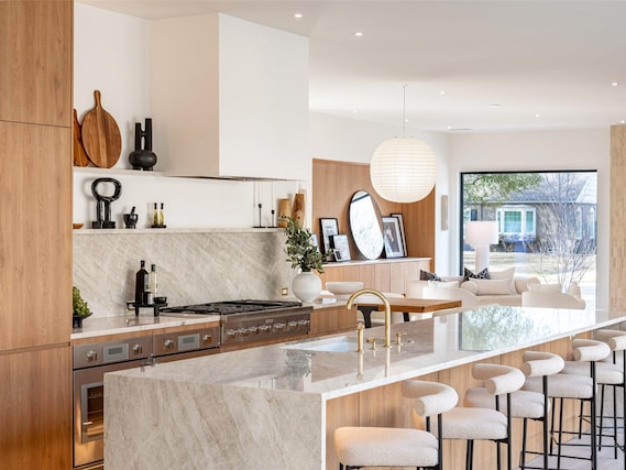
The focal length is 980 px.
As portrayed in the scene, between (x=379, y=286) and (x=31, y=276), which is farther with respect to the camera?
(x=379, y=286)

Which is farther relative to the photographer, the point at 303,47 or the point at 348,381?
the point at 303,47

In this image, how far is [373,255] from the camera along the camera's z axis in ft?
47.8

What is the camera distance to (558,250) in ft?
49.8

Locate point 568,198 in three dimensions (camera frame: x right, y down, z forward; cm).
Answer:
(390, -56, 1505)

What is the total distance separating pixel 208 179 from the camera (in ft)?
24.5

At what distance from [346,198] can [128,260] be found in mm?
7669

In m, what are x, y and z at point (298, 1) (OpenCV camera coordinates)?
(-0.09, -1.51, 6.37)

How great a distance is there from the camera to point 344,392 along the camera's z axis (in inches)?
144

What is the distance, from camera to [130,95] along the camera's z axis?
6.97 metres

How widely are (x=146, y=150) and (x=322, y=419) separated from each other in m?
3.77

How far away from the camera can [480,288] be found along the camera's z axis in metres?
13.1

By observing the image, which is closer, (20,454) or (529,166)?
(20,454)

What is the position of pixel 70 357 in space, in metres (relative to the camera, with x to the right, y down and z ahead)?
(-1.36, 0.69, 5.53)

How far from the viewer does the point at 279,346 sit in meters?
4.91

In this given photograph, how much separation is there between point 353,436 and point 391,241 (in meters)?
11.3

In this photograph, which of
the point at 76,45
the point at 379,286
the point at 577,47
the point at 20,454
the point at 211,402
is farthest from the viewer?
the point at 379,286

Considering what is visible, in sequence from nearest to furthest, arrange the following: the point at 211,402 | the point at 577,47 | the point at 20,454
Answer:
the point at 211,402, the point at 20,454, the point at 577,47

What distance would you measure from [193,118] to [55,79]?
63.6 inches

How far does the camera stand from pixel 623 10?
21.5ft

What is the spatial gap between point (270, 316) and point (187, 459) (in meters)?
3.20

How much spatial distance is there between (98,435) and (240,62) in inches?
112

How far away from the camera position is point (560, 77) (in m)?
9.49
